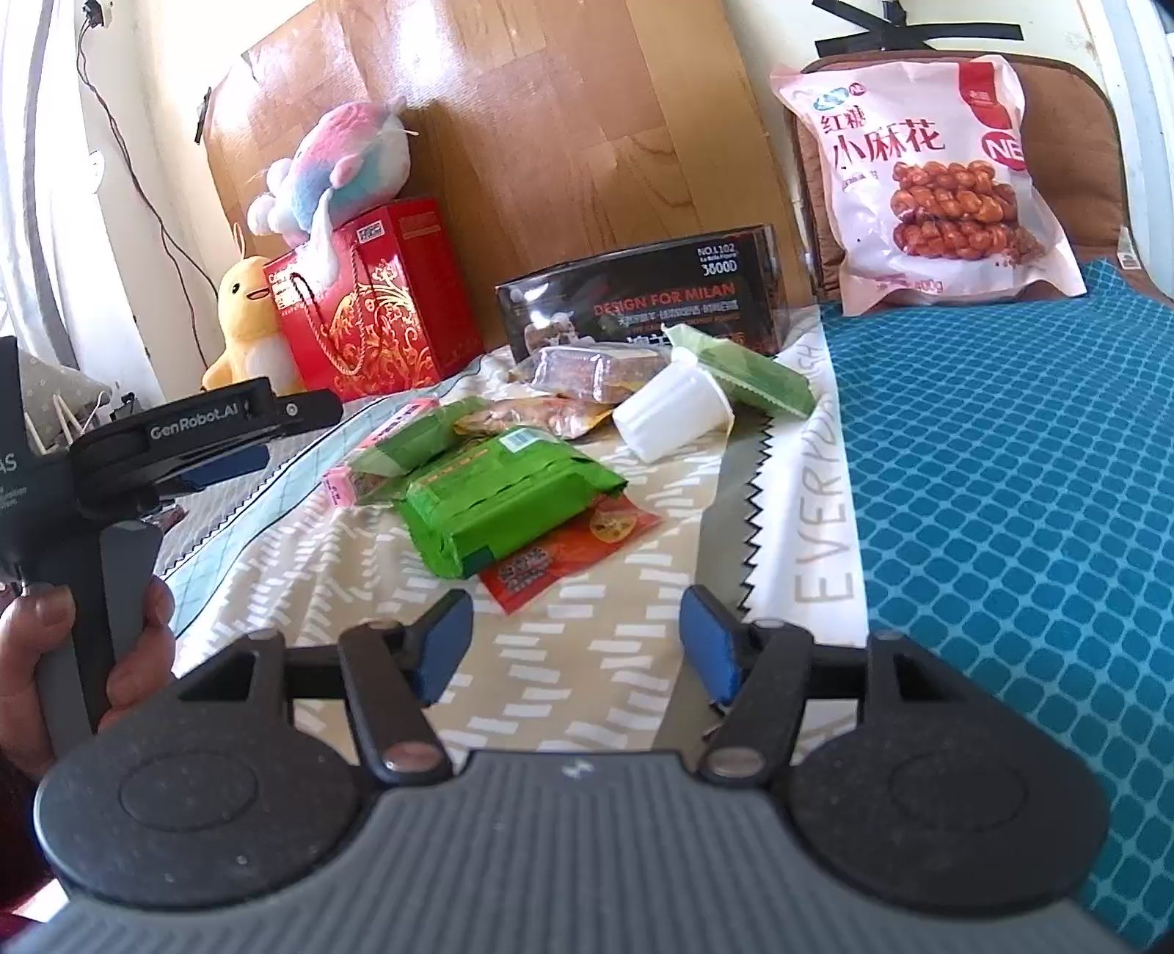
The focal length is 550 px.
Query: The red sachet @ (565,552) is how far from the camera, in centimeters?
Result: The red sachet @ (565,552) is at a depth of 19.8 cm.
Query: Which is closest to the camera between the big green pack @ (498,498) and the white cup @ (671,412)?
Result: Comparing how far the big green pack @ (498,498) and the white cup @ (671,412) are from the camera, the nearer is the big green pack.
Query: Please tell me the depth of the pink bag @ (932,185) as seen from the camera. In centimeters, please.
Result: The distance between the lens and the pink bag @ (932,185) is 28.7 cm.
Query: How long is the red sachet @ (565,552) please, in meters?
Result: The longest side of the red sachet @ (565,552) is approximately 0.065 m.
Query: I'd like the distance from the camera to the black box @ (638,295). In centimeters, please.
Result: The camera sees the black box @ (638,295) at a depth of 34.8 cm.
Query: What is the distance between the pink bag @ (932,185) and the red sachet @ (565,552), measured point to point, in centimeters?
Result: The red sachet @ (565,552) lies at a distance from the pink bag @ (932,185) of about 35.8 cm.
